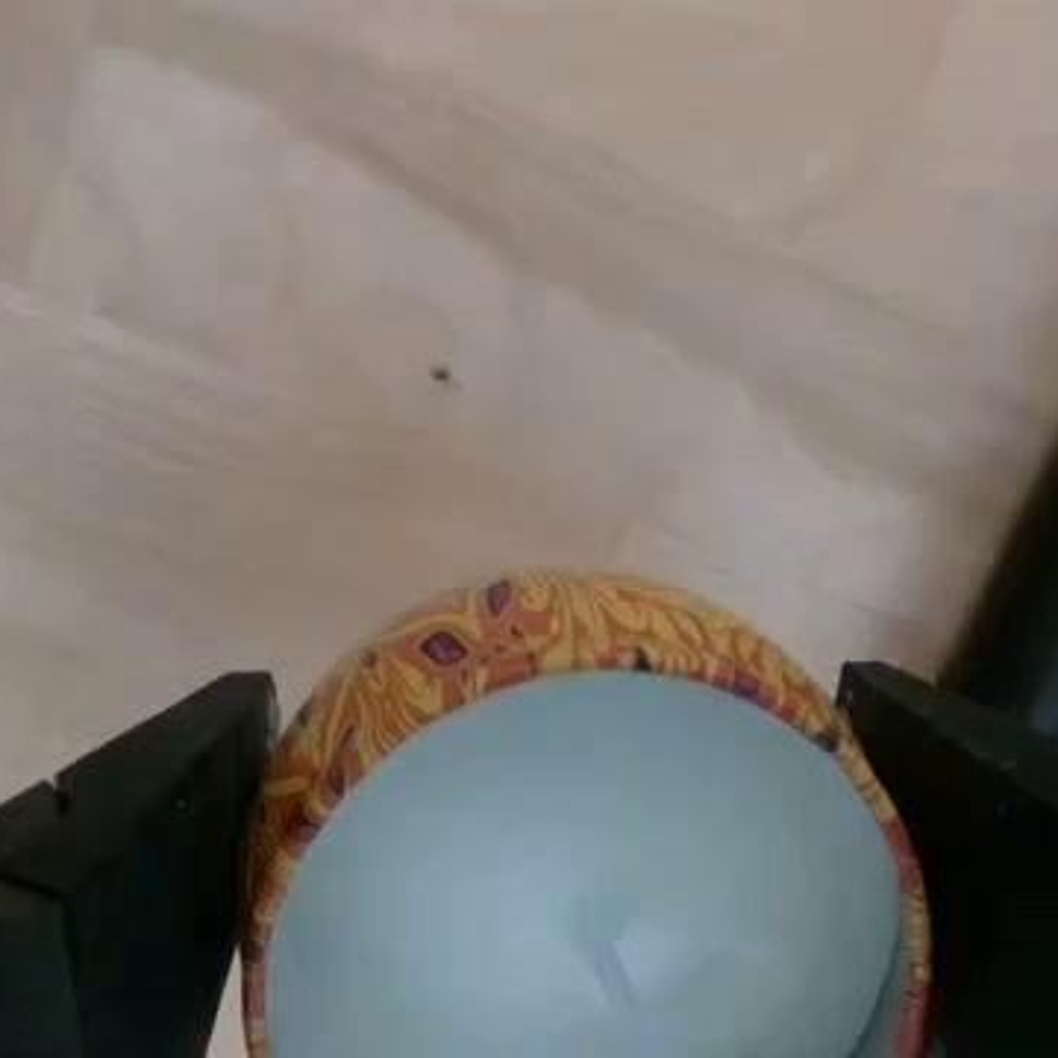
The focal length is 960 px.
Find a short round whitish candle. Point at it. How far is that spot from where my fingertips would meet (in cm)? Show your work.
Where the fingertips would meet: at (552, 700), depth ≈ 10.9 cm
Short round whitish candle: at (586, 868), depth ≈ 7.8 cm
Forward = object depth - fingertip depth = 7.8 - 10.9 = -3.1 cm
Right of the fingertips ≈ 0.0 cm
Down from the fingertips ≈ 0.8 cm
Distance = sqrt(forward^2 + right^2 + down^2) = sqrt((-3.1)^2 + 0.0^2 + 0.8^2) = 3.2 cm
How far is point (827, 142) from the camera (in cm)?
14.1
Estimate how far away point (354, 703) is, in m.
0.08
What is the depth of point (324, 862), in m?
0.08
